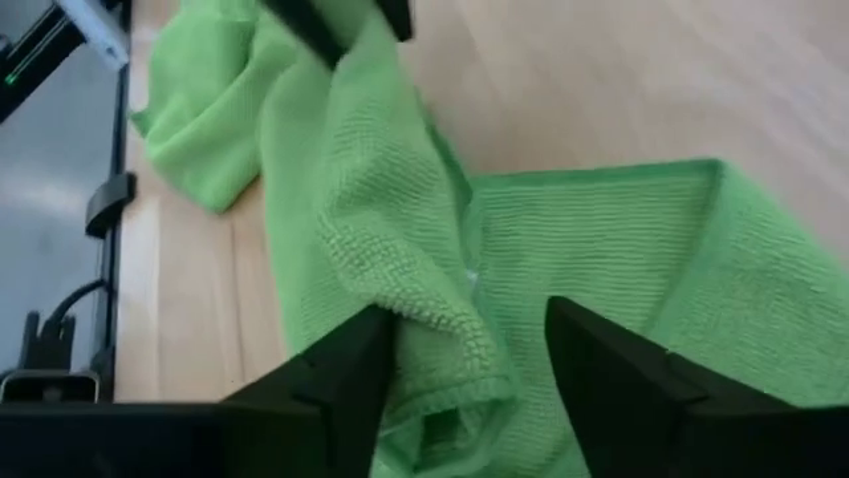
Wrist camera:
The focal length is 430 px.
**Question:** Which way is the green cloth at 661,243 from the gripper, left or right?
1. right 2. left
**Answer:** 1. right

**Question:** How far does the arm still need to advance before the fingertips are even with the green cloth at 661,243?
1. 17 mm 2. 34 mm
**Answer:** 2. 34 mm

